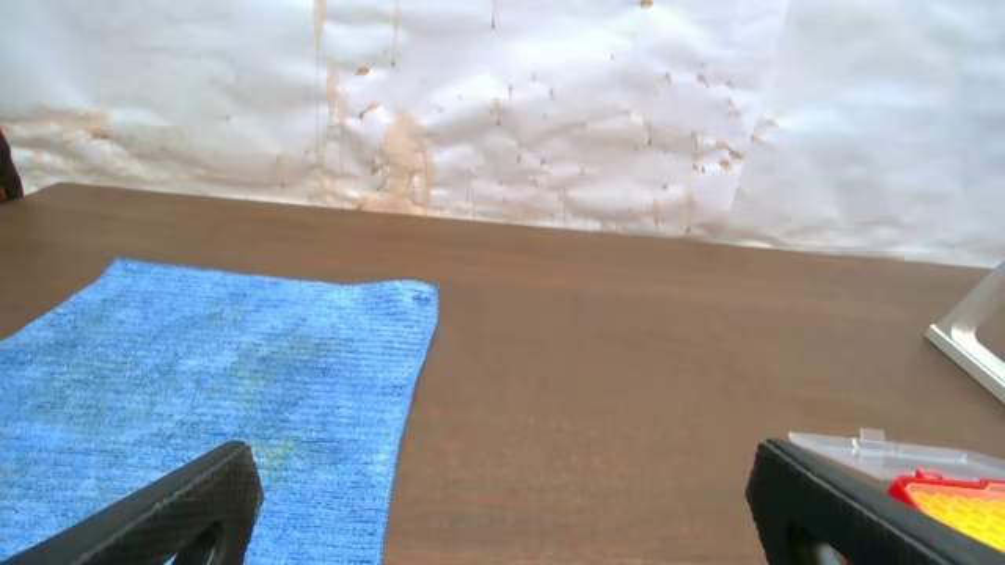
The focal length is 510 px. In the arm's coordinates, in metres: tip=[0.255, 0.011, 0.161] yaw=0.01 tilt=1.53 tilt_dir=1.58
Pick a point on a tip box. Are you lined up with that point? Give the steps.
Tip box: pixel (909, 481)
Going straight down, the gripper lands: below the image
Offset right in the image ≈ 0.201 m
Offset up in the image ≈ 0.109 m
Image right, in the arm's axes = (cos(yaw), sin(yaw)) = (cos(0.01), sin(0.01)) = (1.000, 0.010)
Image up, in the arm's axes = (-sin(yaw), cos(yaw)) = (-0.010, 1.000)
Move = offset right · image right + offset up · image up = 0.201 · (1.000, 0.010) + 0.109 · (-0.010, 1.000) = (0.200, 0.111) m
Goal = tip + move = (0.255, 0.011) + (0.200, 0.111) = (0.455, 0.122) m
Distance to move = √(0.200² + 0.111²) = 0.229 m
Lined up (within 0.02 m)? 0.229 ≥ 0.02, so no
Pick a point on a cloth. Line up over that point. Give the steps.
Cloth: pixel (206, 391)
Going straight down, the gripper lands: below the image
Offset right in the image ≈ -0.185 m
Offset up in the image ≈ 0.177 m
Image right, in the arm's axes = (cos(yaw), sin(yaw)) = (cos(0.01), sin(0.01)) = (1.000, 0.010)
Image up, in the arm's axes = (-sin(yaw), cos(yaw)) = (-0.010, 1.000)
Move = offset right · image right + offset up · image up = -0.185 · (1.000, 0.010) + 0.177 · (-0.010, 1.000) = (-0.187, 0.175) m
Goal = tip + move = (0.255, 0.011) + (-0.187, 0.175) = (0.068, 0.186) m
Distance to move = √((-0.187)² + 0.175²) = 0.256 m
Already lined up (within 0.02 m)? 0.256 ≥ 0.02, so no
